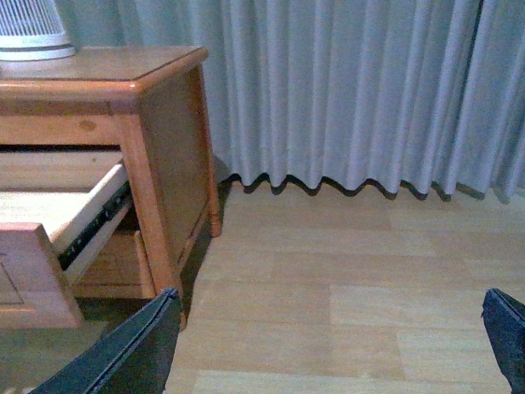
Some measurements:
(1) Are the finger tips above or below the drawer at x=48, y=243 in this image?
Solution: below
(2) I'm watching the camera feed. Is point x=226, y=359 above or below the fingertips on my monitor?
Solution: below
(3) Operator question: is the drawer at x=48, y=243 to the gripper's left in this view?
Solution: yes
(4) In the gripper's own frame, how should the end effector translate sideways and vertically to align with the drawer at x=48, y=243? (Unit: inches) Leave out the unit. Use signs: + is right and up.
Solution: (-10.5, -5.5)
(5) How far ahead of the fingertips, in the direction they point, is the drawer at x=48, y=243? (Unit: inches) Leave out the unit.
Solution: 9.4
